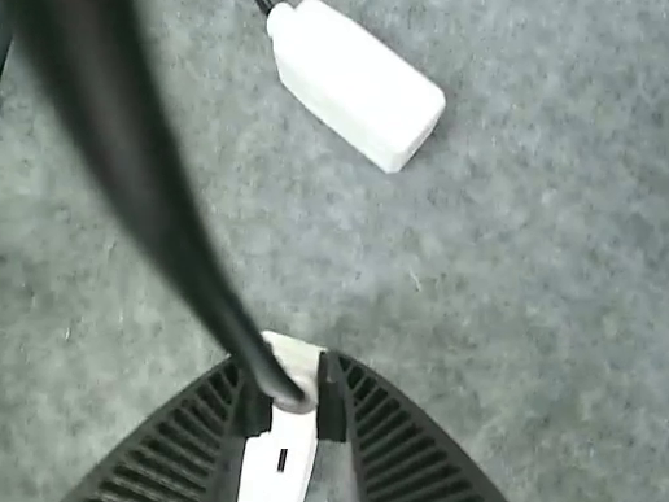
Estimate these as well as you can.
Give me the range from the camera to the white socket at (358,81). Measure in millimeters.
Estimated at 161 mm.

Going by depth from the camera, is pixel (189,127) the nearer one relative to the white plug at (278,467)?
Nope.

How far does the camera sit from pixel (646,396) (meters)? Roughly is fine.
It's about 0.18 m away.

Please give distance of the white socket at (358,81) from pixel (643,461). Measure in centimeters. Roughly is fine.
Looks like 14 cm.

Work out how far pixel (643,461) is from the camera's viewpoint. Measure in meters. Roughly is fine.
Around 0.18 m.

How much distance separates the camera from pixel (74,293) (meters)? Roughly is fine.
Roughly 0.18 m.

